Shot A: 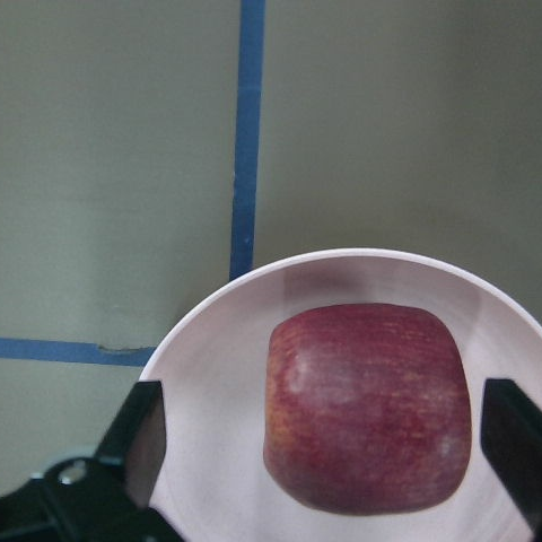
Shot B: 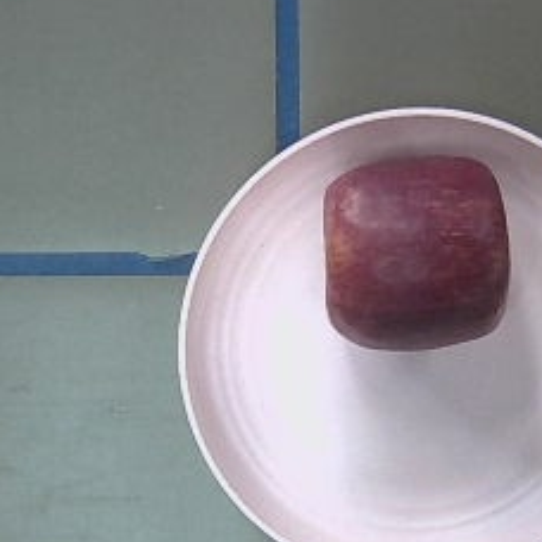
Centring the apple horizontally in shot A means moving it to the left.
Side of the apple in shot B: right.
